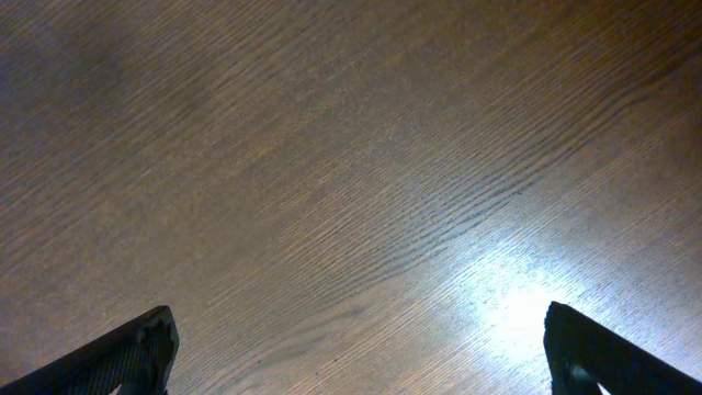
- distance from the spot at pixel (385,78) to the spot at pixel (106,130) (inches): 7.4
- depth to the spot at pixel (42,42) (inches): 8.7
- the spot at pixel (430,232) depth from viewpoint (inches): 10.3
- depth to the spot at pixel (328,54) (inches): 9.4
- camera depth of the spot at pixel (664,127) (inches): 10.6
